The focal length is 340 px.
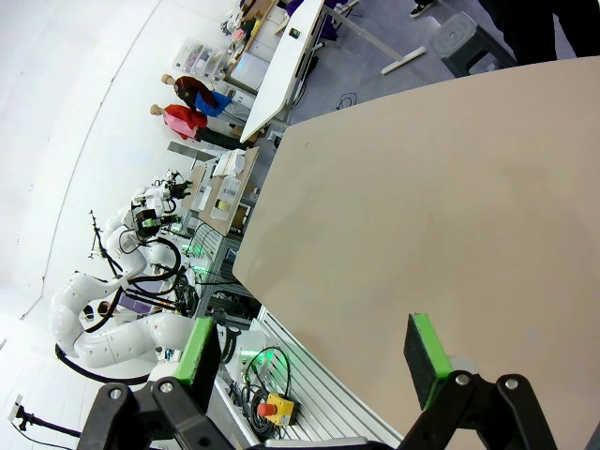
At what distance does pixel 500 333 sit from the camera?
0.356 m

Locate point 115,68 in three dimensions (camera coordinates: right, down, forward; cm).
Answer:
(-260.6, -225.9, 388.9)

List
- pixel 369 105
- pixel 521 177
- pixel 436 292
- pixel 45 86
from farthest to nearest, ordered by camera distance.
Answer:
pixel 45 86 → pixel 369 105 → pixel 436 292 → pixel 521 177

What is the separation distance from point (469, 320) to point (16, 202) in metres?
5.145

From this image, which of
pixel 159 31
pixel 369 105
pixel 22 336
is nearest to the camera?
pixel 369 105

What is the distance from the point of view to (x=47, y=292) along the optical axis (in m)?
3.850

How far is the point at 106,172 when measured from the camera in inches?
161.98

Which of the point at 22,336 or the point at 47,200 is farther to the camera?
the point at 47,200

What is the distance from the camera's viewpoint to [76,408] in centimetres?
263.9

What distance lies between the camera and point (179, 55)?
14.147 feet

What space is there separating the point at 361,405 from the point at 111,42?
518.2 centimetres

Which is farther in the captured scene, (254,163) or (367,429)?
(254,163)

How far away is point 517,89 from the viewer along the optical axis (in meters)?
0.429

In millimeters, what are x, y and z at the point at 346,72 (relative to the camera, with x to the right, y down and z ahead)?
(445, -1580, 3145)

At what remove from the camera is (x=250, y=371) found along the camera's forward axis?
106.0 cm

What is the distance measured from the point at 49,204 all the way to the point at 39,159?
637 mm

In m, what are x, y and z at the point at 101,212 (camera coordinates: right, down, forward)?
(-2.776, -0.249, 4.155)

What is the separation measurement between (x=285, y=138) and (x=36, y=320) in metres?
4.480

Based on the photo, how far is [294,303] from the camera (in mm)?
794

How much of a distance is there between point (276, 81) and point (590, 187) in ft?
5.679

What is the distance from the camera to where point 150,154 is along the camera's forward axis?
4.391m

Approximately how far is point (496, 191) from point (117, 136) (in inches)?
189.04
